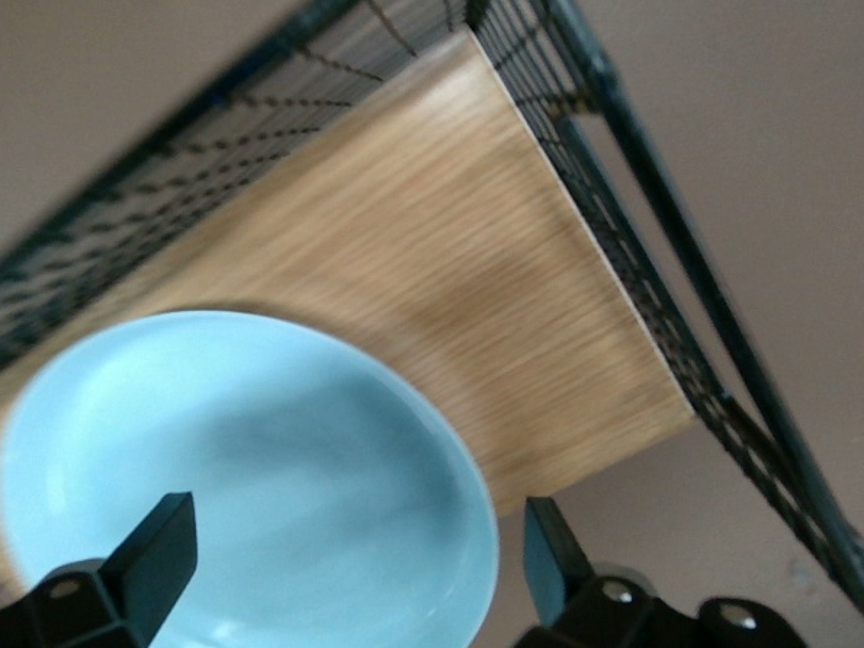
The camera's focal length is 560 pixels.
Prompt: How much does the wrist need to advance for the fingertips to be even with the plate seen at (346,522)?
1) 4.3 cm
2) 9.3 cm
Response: 1

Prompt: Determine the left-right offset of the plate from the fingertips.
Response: 1.0 cm to the left

